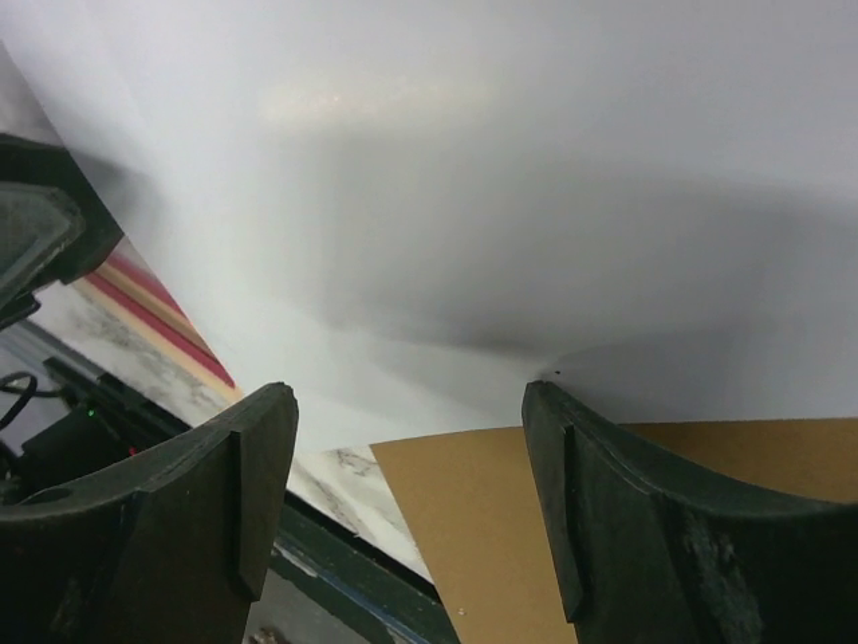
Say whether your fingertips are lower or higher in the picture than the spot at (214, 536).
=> higher
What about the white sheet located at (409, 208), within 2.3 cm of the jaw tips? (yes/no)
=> no
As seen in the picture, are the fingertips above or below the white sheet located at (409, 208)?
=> below
